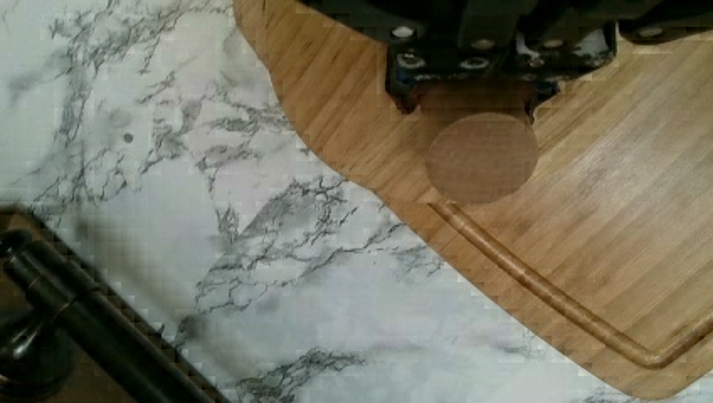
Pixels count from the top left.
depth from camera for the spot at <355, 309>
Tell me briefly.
From where the picture was taken, the spot at <355, 309> is about 29.6cm away.
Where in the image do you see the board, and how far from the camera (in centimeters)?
<621, 252>, 24.3cm
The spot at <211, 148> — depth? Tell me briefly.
From the viewpoint of this photo, the spot at <211, 148> is 29.7cm away.
